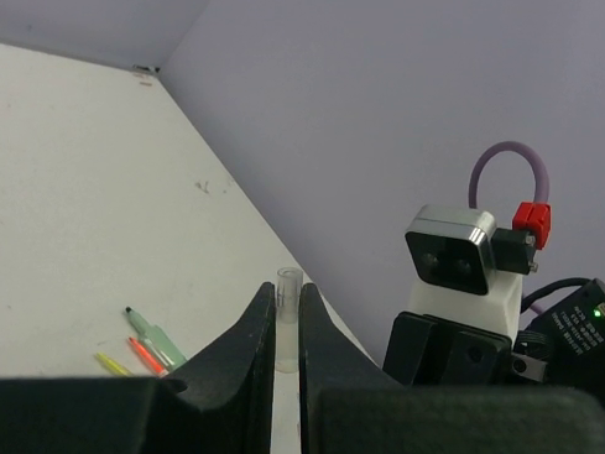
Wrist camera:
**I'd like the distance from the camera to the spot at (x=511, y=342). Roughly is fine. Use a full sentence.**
In this image, the depth of the spot at (x=511, y=342) is roughly 23 cm.

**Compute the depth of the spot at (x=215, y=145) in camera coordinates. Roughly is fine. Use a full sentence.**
By my estimate, the spot at (x=215, y=145) is 89 cm from the camera.

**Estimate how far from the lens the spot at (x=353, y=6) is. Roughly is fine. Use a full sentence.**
Measured from the camera, the spot at (x=353, y=6) is 76 cm away.

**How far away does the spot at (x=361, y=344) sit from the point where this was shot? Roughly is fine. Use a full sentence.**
The spot at (x=361, y=344) sits 10 cm from the camera.

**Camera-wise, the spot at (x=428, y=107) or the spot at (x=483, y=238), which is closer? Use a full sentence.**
Of the spot at (x=428, y=107) and the spot at (x=483, y=238), nearest the camera position is the spot at (x=483, y=238).

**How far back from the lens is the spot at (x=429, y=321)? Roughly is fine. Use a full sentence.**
The spot at (x=429, y=321) is at a depth of 24 cm.

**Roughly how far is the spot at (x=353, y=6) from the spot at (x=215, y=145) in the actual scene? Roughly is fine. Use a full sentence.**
The spot at (x=215, y=145) lies at a distance from the spot at (x=353, y=6) of about 34 cm.

